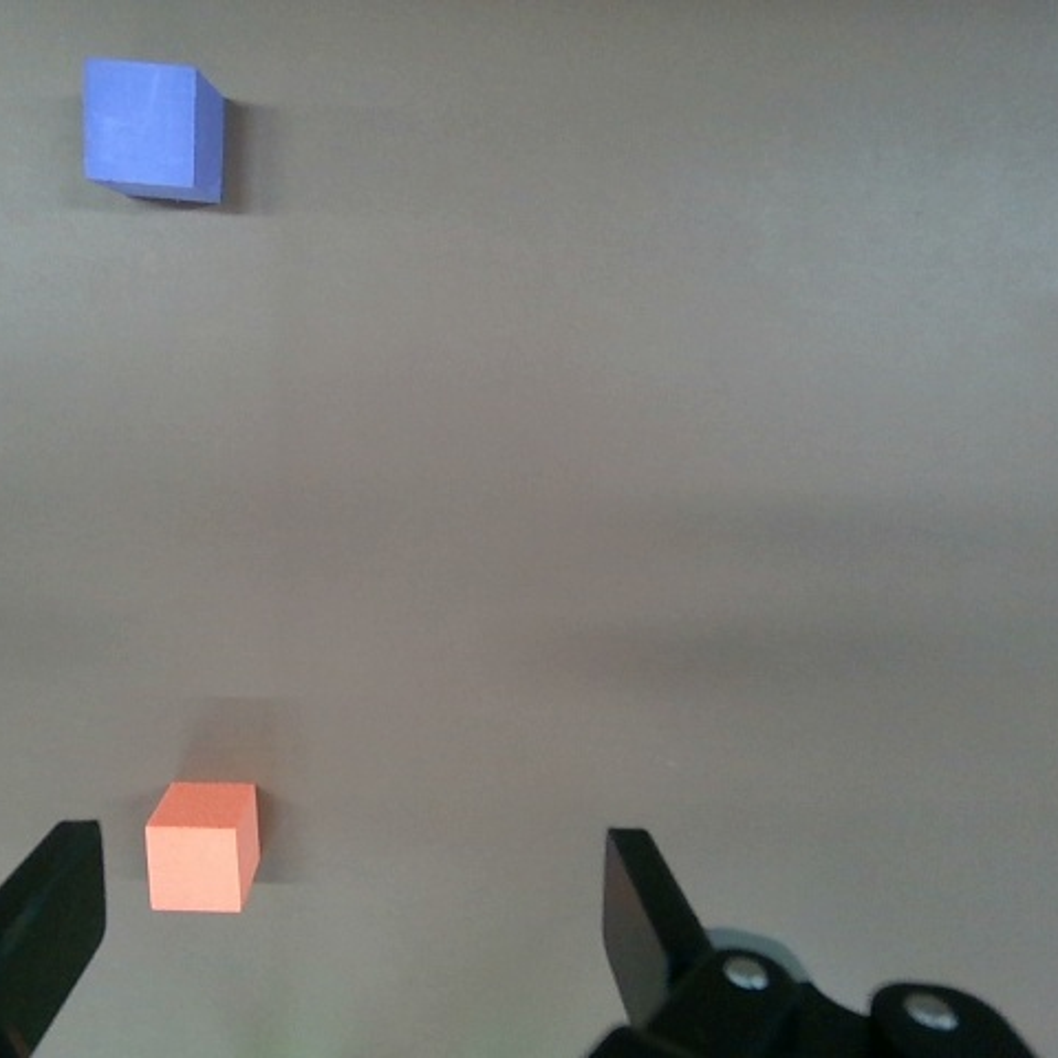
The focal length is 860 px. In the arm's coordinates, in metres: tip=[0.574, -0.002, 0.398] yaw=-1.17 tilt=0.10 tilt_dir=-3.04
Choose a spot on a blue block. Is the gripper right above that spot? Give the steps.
Blue block: at (155, 115)
Spot straight below the gripper: (413, 493)
Error right in the picture ≈ -0.134 m
Error up in the picture ≈ 0.215 m
Picture right, in the arm's axes = (cos(yaw), sin(yaw)) = (cos(-1.17), sin(-1.17)) = (0.390, -0.921)
Picture up, in the arm's axes = (-sin(yaw), cos(yaw)) = (0.921, 0.390)
Move = error right * picture right + error up * picture up = -0.134 * (0.390, -0.921) + 0.215 * (0.921, 0.390) = (0.146, 0.207) m
Target = tip + move = (0.574, -0.002) + (0.146, 0.207) = (0.720, 0.205) m
Distance to move = sqrt(0.146^2 + 0.207^2) = 0.253 m
Lined up (within 0.02 m)? 0.253 >= 0.02, so no
